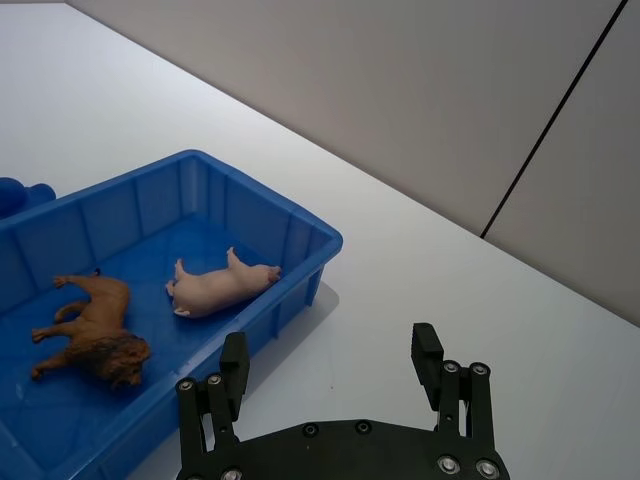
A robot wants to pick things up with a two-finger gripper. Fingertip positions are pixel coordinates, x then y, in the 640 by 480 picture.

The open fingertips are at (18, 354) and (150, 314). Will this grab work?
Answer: Yes

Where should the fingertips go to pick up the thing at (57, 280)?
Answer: [[48, 386], [143, 294]]

